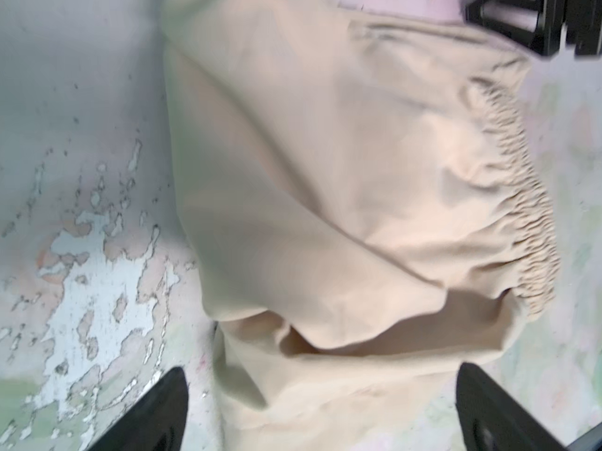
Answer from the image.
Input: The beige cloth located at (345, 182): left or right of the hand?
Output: From what I can see, right.
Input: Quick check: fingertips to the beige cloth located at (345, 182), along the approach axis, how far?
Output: Approximately 3.8 inches.
